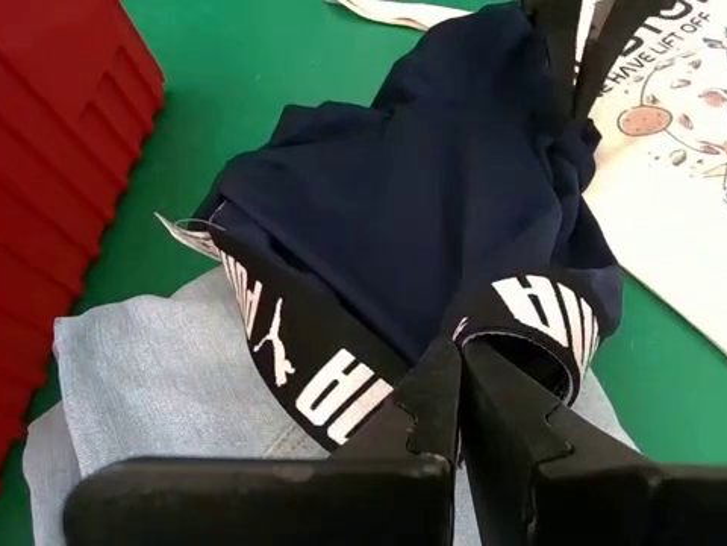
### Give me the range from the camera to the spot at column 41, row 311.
32.0 cm

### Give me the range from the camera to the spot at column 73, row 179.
34.3 cm

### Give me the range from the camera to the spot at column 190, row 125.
43.2 cm

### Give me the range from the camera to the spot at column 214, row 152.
40.5 cm

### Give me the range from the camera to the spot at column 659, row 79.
32.4 cm

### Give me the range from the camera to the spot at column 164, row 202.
38.8 cm

